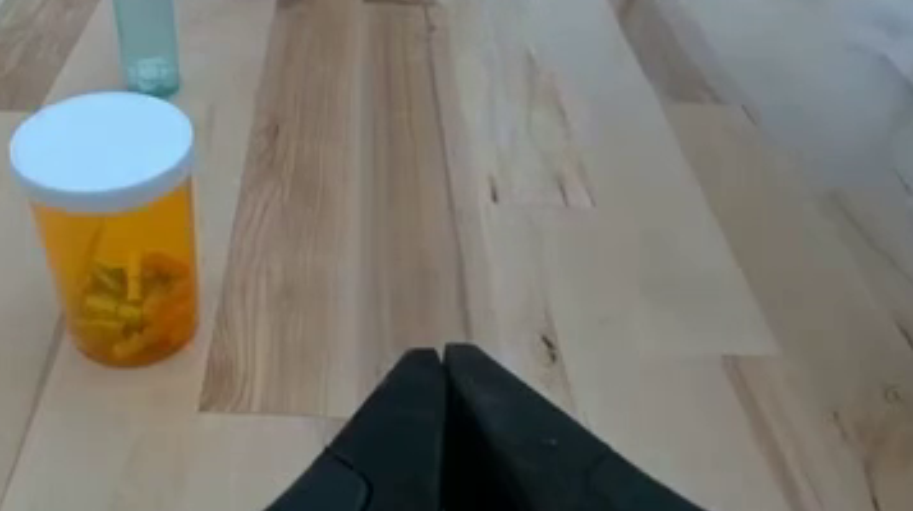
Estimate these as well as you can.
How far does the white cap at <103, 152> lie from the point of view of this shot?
~204 millimeters
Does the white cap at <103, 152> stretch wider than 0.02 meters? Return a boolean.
true
